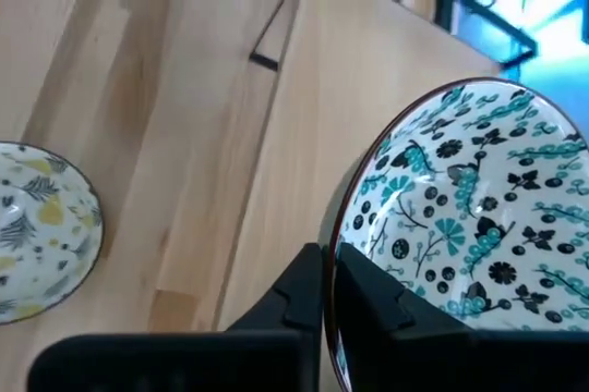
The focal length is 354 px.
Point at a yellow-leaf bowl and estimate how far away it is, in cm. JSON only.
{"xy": [12, 233], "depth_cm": 26.7}
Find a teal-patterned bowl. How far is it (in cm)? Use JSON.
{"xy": [486, 196], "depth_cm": 16.1}
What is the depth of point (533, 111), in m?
0.137
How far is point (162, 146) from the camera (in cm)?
33.1
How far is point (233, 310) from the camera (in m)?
0.196
